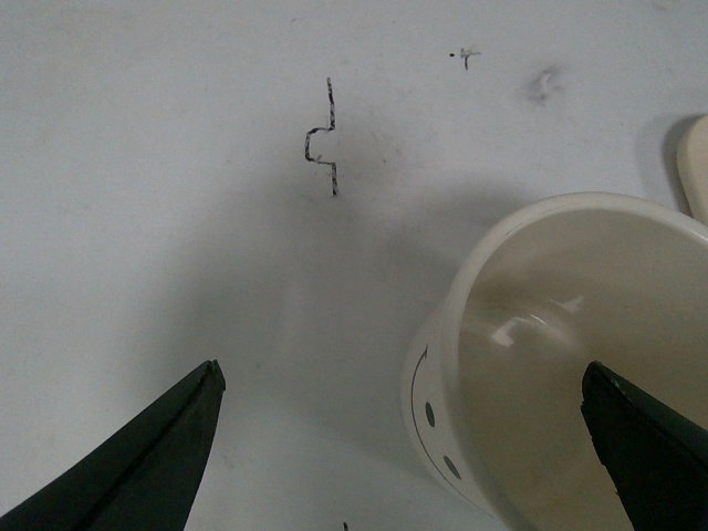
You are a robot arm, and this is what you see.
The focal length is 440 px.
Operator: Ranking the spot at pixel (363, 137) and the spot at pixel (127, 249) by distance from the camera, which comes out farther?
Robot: The spot at pixel (363, 137)
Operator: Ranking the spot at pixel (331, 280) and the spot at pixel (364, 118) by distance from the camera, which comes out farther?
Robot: The spot at pixel (364, 118)
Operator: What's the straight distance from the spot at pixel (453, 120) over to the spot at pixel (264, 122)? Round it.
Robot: ~4 in
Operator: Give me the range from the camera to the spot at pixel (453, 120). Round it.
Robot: ~9 in
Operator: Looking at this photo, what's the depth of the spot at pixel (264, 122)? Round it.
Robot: ~9 in
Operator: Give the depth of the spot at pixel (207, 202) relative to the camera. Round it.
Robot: ~8 in
